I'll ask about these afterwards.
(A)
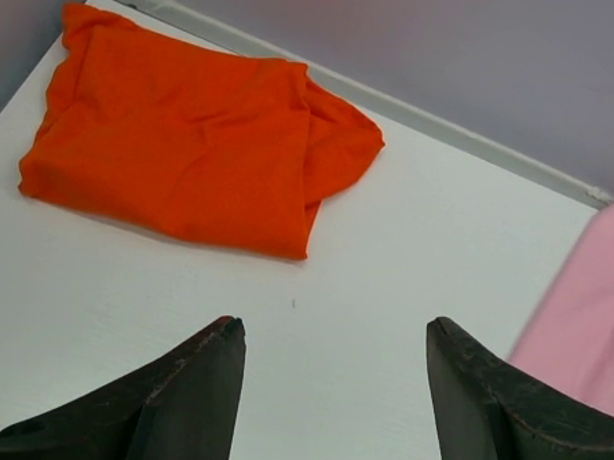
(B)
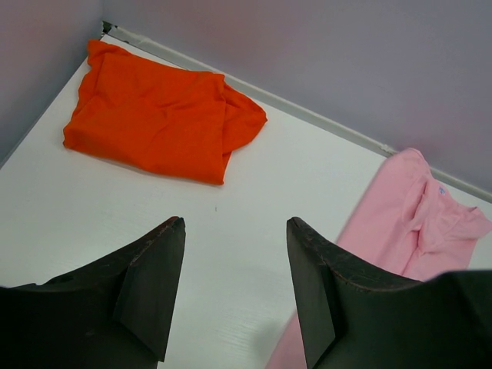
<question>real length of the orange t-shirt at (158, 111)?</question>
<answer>10.8 in.</answer>
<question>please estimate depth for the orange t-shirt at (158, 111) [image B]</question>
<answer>18.2 in.</answer>
